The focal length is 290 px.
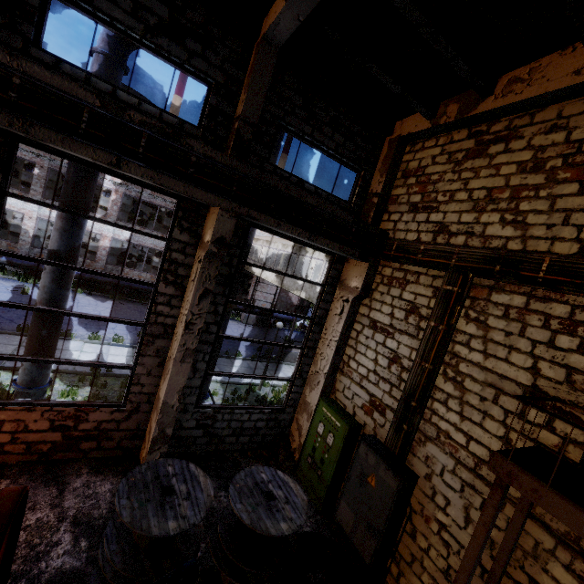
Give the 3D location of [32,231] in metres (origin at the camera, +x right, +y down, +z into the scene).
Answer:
(-17.92, -4.19, 20.16)

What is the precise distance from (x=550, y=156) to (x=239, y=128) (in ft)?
19.7

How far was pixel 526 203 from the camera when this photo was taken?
18.0 feet

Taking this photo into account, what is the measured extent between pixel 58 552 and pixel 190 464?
232 cm

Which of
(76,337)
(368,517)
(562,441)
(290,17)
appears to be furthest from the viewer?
(76,337)

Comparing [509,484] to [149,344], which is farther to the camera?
[149,344]

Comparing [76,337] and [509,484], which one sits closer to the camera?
[509,484]

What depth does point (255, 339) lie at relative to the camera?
26.9ft

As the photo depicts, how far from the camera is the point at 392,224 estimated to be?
26.9 feet

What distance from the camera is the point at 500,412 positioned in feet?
16.8

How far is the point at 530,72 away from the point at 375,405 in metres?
7.67

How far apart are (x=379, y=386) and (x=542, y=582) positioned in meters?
3.92

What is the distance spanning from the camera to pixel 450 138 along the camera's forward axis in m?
7.23

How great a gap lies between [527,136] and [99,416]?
428 inches

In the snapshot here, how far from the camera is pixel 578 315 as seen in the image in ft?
14.9

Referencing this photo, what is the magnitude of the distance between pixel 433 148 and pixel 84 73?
780 cm

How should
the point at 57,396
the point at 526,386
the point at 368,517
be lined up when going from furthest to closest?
the point at 57,396 > the point at 368,517 > the point at 526,386

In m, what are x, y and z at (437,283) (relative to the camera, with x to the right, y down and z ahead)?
(3.32, -0.20, 6.66)

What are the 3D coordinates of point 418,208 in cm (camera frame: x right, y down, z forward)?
(328, -217, 758)

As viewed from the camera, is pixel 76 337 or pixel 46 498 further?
pixel 76 337

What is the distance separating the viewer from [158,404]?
6.80 m

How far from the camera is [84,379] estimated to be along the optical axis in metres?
10.5

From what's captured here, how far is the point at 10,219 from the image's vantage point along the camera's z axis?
125 ft
